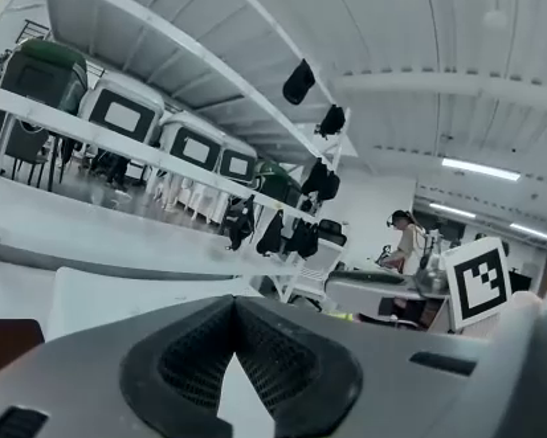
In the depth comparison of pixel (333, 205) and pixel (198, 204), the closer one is pixel (198, 204).
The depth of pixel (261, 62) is 106 centimeters.
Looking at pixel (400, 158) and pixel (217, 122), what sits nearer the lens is pixel (217, 122).
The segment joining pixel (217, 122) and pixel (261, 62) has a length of 50 centimeters.
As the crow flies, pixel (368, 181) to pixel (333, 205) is 99 centimeters.
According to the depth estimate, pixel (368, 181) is 451 centimeters from the camera.
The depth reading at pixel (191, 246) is 102 centimeters.
